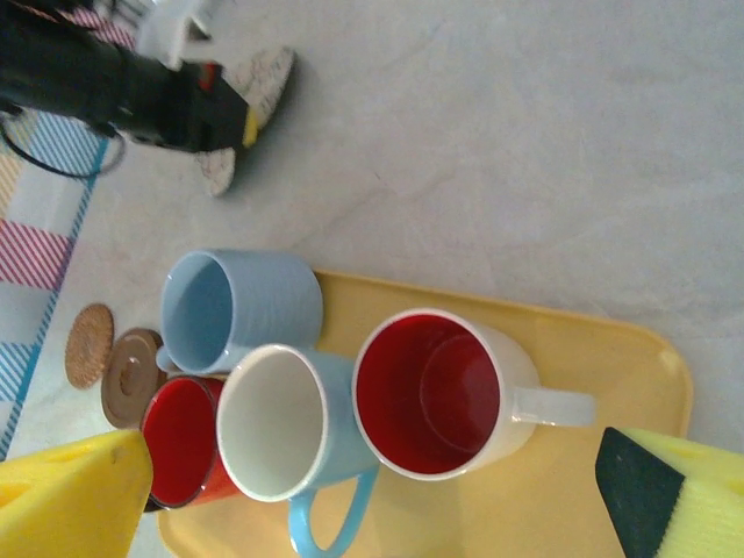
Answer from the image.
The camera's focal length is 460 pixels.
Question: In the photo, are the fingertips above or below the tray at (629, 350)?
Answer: Below.

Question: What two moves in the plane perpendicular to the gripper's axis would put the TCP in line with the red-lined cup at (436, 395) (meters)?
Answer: Right 0.043 meters, down 0.127 meters.

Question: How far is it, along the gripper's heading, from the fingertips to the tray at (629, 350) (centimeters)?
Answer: 14.0 centimeters.

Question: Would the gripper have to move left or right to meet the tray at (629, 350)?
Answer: Right.

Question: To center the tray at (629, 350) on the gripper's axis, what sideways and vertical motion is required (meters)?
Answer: Right 0.142 meters, down 0.072 meters.

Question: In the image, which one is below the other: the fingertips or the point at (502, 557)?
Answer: The point at (502, 557).

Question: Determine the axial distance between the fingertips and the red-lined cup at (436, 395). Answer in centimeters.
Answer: 16.7 centimeters.

